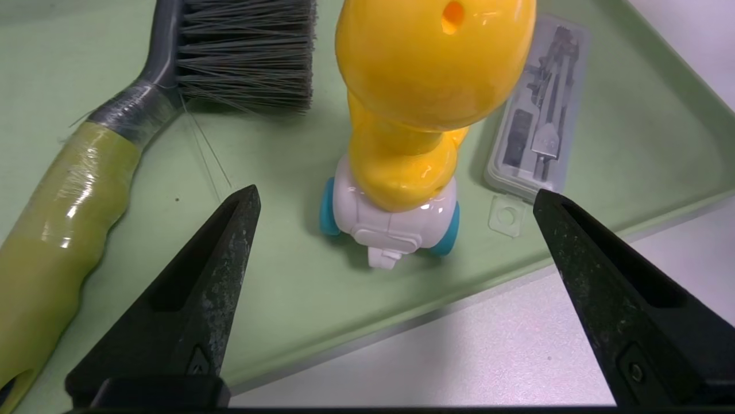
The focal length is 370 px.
> Relative to the surface at (310, 20), how far back does the surface at (130, 48) sit? [centimeters] No need to be exact. Digits only.
3
> As seen in the photo, which lies farther from the camera: the surface at (553, 227) or the surface at (681, 369)?
surface at (553, 227)
> From where this photo was taken, how far away is the surface at (637, 257)? [centimeters] No need to be exact. Digits only.
9
> What's the camera's distance to the surface at (321, 294)? [centimeters] No need to be exact. Digits only.
16
